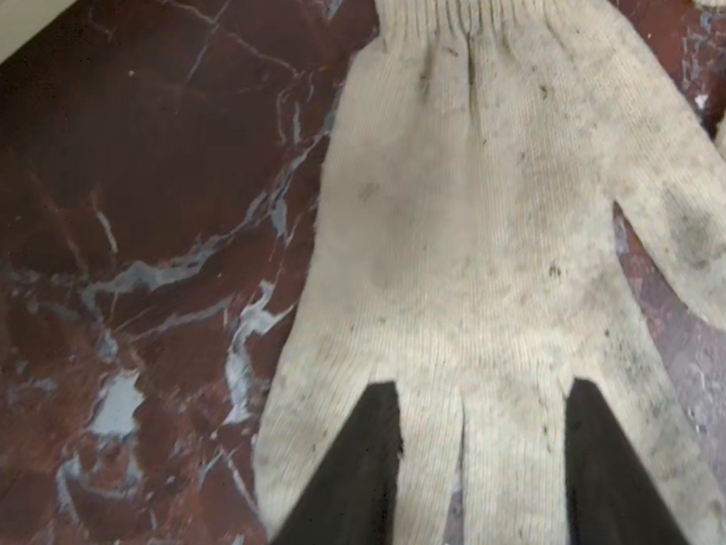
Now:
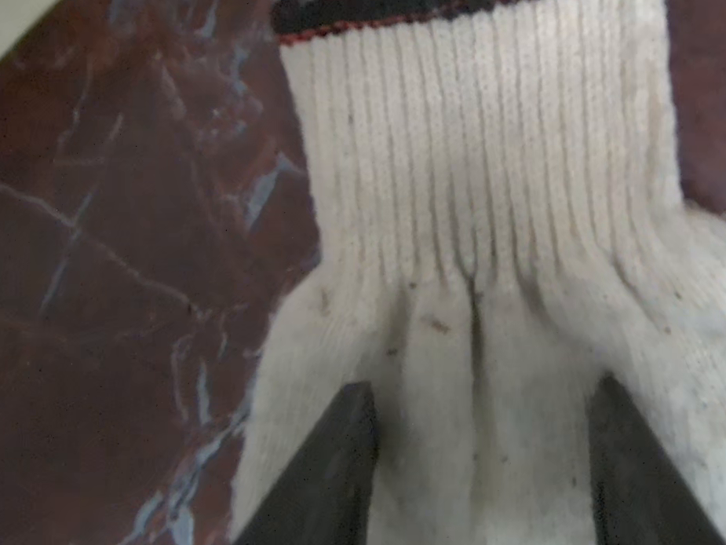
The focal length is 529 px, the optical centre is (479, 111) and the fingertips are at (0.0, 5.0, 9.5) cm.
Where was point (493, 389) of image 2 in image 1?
[479, 89]
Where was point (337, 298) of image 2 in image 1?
[392, 46]
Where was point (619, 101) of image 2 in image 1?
out of view
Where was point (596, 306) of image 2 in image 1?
[536, 42]
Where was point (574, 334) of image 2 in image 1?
[525, 60]
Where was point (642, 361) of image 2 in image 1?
[561, 74]
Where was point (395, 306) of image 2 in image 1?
[425, 50]
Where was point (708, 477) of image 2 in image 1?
[598, 138]
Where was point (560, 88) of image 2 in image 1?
out of view
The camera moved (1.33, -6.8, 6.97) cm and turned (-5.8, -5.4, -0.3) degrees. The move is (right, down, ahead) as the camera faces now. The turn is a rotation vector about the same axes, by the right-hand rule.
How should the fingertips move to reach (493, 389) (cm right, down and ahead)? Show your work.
In image 1: (479, 89)
Lens distortion: small
With the camera's turn undone = (479, 89) rotated by (5.8, 5.4, 0.3) degrees = (530, 35)
Parallax in y = 35 − 389 = -354 px
Pixels from centre = 35 − 111 = -76 px
Depth = (focal length × move down − pixels from centre × move ahead) ÷ parallax = (529 × (-6.8) − (-76) × 6.97) ÷ (-354) = (-3597.2 − (-529.72)) ÷ (-354) = -3067.48 ÷ (-354) = 8.7 cm
Right of the camera ≈ 0.2 cm
Down from the camera ≈ 4.3 cm
From the fingertips = (right, down, depth) − fingertips = (0.2, 4.3, 8.7) − (0.0, 5.0, 9.5) = (0.2, -0.7, -0.8) cm
Would closing now pinch that exact spot? maybe
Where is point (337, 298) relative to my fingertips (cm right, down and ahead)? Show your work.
In image 1: (392, 46)
Lens distortion: small
With the camera's turn undone = (392, 46) rotated by (5.8, 5.4, 0.3) degrees = (442, -9)
Parallax in y = -9 − 298 = -307 px
Pixels from centre = -9 − 111 = -120 px
Depth = (focal length × move down − pixels from centre × move ahead) ÷ parallax = (529 × (-6.8) − (-120) × 6.97) ÷ (-307) = (-3597.2 − (-836.4)) ÷ (-307) = -2760.8 ÷ (-307) = 9.0 cm
Right of the camera ≈ -2.4 cm
Down from the camera ≈ 3.0 cm
From the fingertips = (right, down, depth) − fingertips = (-2.4, 3.0, 9.0) − (0.0, 5.0, 9.5) = (-2.4, -2.0, -0.5) cm
Would closing now pinch that exact spot? no
